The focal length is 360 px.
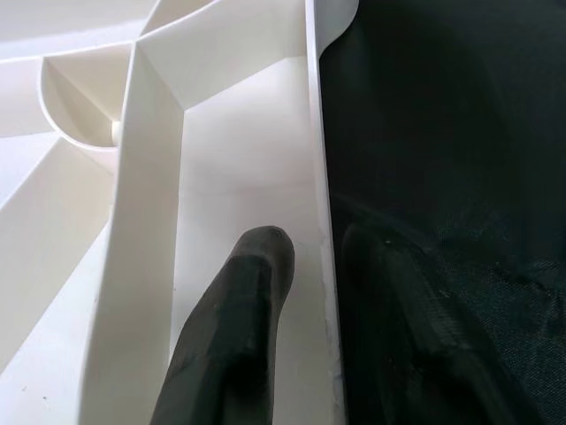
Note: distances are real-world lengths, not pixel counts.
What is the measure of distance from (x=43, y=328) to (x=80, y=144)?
73mm

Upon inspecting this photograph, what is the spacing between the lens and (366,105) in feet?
0.444

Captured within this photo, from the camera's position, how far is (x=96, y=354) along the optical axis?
0.084m

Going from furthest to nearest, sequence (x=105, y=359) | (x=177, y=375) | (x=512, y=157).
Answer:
(x=512, y=157)
(x=105, y=359)
(x=177, y=375)

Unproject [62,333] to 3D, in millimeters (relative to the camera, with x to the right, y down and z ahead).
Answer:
(-86, 46, 132)

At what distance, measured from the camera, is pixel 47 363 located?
12.8 cm

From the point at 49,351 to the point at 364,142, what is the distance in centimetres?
14.1

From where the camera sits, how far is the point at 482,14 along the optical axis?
0.452ft

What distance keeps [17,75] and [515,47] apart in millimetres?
196

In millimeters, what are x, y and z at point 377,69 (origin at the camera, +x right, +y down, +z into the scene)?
(35, -55, 137)

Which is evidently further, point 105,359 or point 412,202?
point 412,202

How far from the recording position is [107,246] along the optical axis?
0.334 feet

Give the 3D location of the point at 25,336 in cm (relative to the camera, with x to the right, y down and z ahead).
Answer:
(-11.2, 5.3, 14.8)

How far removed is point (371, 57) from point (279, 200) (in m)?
0.068

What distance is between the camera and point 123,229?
112 mm

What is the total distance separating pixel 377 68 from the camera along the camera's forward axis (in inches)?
5.40

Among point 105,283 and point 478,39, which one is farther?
point 478,39

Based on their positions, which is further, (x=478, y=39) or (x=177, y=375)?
(x=478, y=39)

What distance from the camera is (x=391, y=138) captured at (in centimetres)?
12.7

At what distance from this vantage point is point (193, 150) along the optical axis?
154mm

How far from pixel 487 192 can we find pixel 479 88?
0.132 ft

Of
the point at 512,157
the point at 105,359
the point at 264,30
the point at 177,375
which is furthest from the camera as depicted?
the point at 264,30

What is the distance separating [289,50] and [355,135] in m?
0.052
